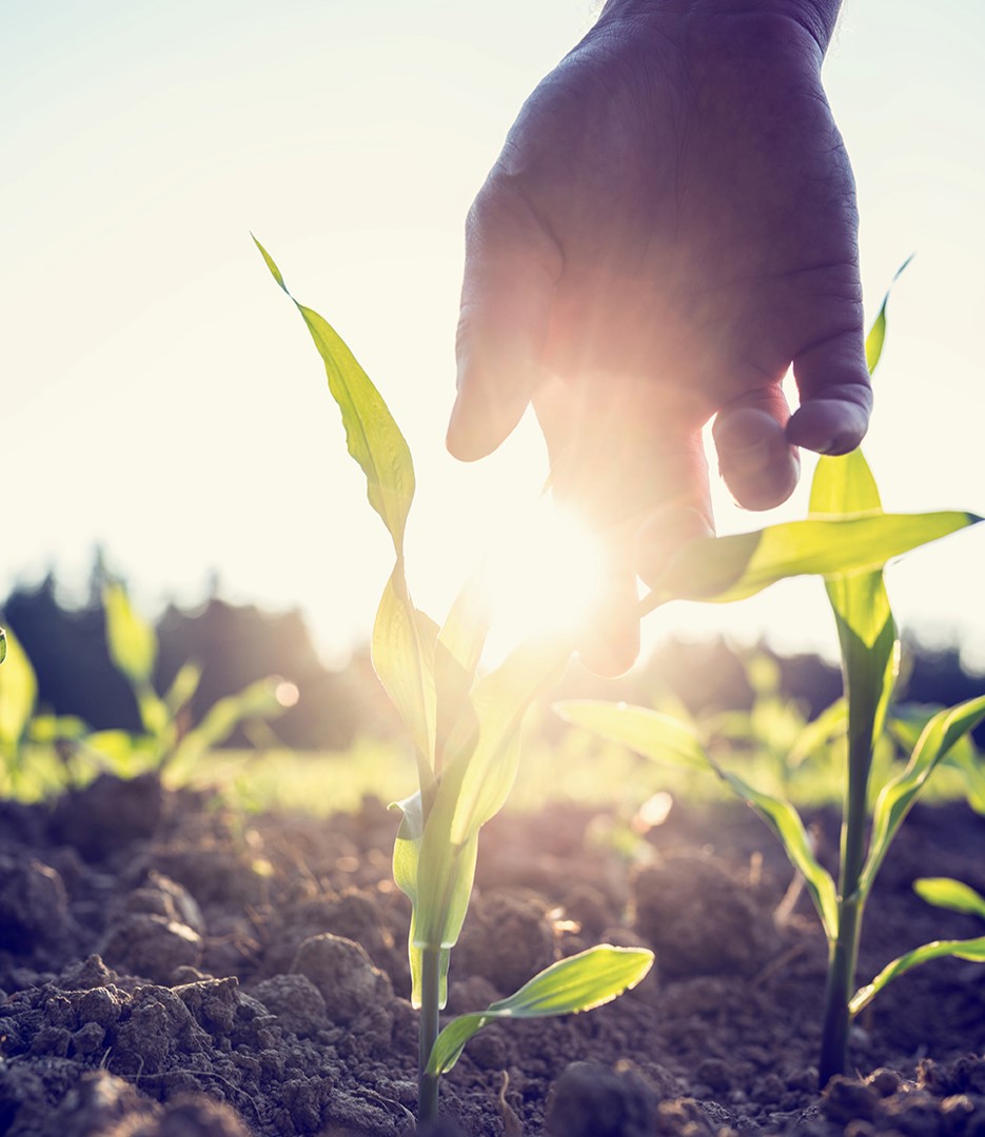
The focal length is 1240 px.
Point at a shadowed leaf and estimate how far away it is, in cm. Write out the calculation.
Position in the image: (551, 996)
Edges: (432, 1049), (651, 953)
Apparent size = sqrt((651 - 432)**2 + (1049 - 953)**2) = 239 px
Real size ~ 5.4 cm
Distance = focal length * real size / apparent size = 1240 * 5.4 / 239 = 28.0 cm
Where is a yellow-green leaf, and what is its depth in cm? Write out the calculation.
Position in the image: (362, 420)
Edges: (254, 238), (401, 554)
Apparent size = sqrt((401 - 254)**2 + (554 - 238)**2) = 349 px
Real size ~ 8.0 cm
Distance = focal length * real size / apparent size = 1240 * 8.0 / 349 = 28.4 cm
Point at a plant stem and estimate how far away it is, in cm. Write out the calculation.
Position in the image: (846, 910)
Edges: (823, 1088), (864, 733)
Apparent size = sqrt((864 - 823)**2 + (1088 - 733)**2) = 357 px
Real size ~ 10.1 cm
Distance = focal length * real size / apparent size = 1240 * 10.1 / 357 = 35.1 cm
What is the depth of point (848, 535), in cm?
25.3
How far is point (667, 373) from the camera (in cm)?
39.9
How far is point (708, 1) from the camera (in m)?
0.411
